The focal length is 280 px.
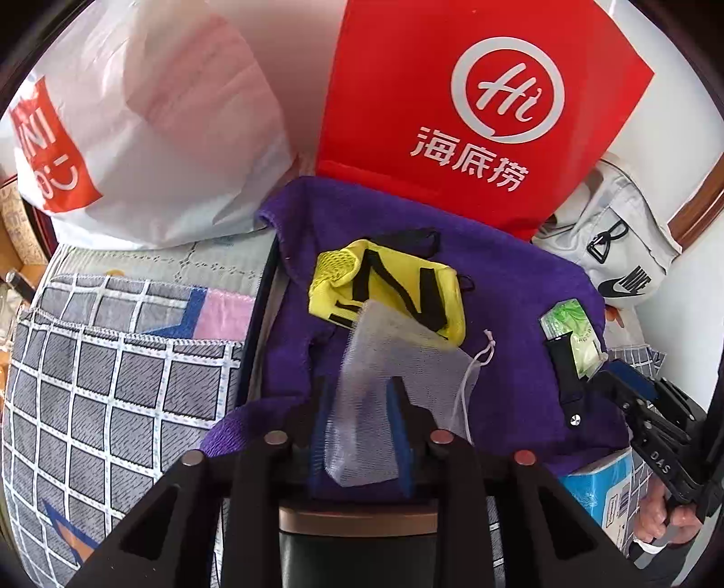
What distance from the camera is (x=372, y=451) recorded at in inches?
4.89

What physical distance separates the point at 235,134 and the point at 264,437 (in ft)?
0.518

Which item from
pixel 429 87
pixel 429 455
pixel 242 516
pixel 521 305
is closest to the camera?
pixel 242 516

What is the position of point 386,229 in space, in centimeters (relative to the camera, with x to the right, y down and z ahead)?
(2.2, -6.6, 20.9)

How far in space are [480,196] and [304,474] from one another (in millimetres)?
227

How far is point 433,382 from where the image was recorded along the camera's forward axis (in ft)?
0.518

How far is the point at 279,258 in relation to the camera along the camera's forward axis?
170 mm

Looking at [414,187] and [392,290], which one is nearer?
[392,290]

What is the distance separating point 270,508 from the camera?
2.02 inches

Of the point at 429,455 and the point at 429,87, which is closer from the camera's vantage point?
the point at 429,455

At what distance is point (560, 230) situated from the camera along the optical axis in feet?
0.818

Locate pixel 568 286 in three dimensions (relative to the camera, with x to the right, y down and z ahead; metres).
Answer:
(0.232, -0.031, 0.241)

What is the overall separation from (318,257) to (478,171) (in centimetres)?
13.9

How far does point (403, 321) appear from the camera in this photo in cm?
15.5

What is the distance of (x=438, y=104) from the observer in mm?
136

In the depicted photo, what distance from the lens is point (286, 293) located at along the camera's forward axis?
0.173 m

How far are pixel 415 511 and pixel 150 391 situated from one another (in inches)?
6.40

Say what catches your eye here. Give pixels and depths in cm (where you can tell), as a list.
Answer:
- white mesh drawstring pouch [398, 362]
- purple fleece towel [521, 280]: 24.0 cm
- black watch strap [563, 375]: 20.0 cm
- blue-and-white packet [602, 493]
- green tissue packet [573, 329]: 20.8 cm
- white plastic bag [149, 135]
